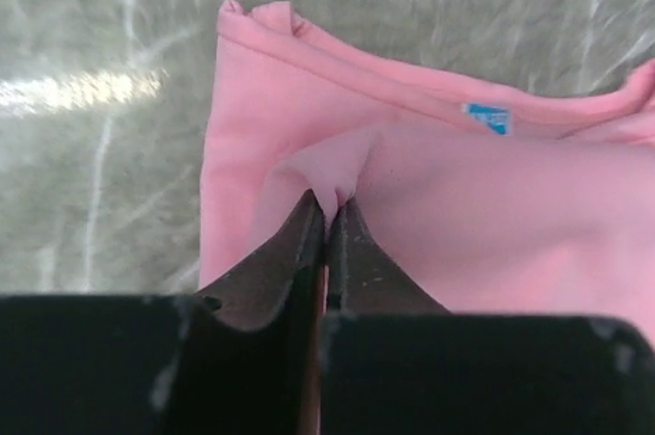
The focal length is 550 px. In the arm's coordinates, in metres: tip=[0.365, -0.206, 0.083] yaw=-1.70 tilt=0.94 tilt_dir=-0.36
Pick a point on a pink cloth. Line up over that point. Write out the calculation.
Pink cloth: at (602, 209)
Going straight down, the gripper lands at: (286, 188)
Error right in the image ≈ 0.132 m
Error up in the image ≈ -0.008 m
Image right, in the arm's axes = (cos(yaw), sin(yaw)) = (cos(-1.70), sin(-1.70)) = (-0.129, -0.992)
Image up, in the arm's axes = (-sin(yaw), cos(yaw)) = (0.992, -0.129)
Move = error right × image right + error up × image up = 0.132 × (-0.129, -0.992) + (-0.008) × (0.992, -0.129) = (-0.025, -0.130) m
New position = tip + move = (0.365, -0.206) + (-0.025, -0.130) = (0.340, -0.336) m
Length of the move = √((-0.025)² + (-0.130)²) = 0.132 m
Lined up before moving (within 0.02 m)? 0.132 ≥ 0.02, so no
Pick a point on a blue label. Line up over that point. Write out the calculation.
Blue label: at (495, 118)
Going straight down, the gripper lands at: (286, 188)
Error right in the image ≈ 0.087 m
Error up in the image ≈ 0.030 m
Image right, in the arm's axes = (cos(yaw), sin(yaw)) = (cos(-1.70), sin(-1.70)) = (-0.129, -0.992)
Image up, in the arm's axes = (-sin(yaw), cos(yaw)) = (0.992, -0.129)
Move = error right × image right + error up × image up = 0.087 × (-0.129, -0.992) + 0.030 × (0.992, -0.129) = (0.019, -0.090) m
New position = tip + move = (0.365, -0.206) + (0.019, -0.090) = (0.384, -0.296) m
Length of the move = √(0.019² + (-0.090)²) = 0.092 m
Lined up before moving (within 0.02 m)? 0.092 ≥ 0.02, so no
